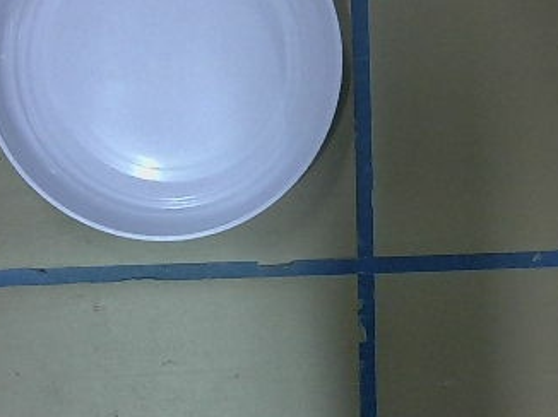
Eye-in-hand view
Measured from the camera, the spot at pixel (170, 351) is 19 inches away.
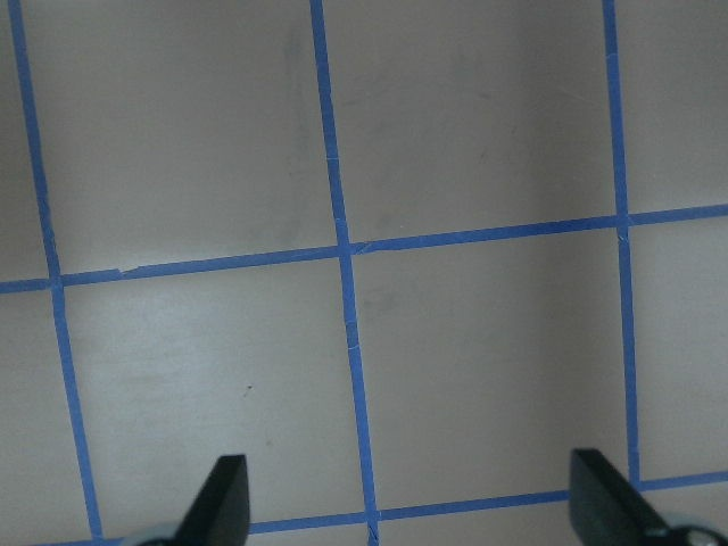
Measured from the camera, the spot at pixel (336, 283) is 18 inches away.
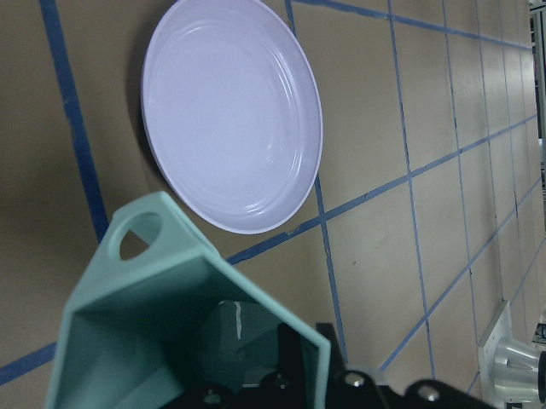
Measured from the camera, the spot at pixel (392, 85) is 23 inches away.
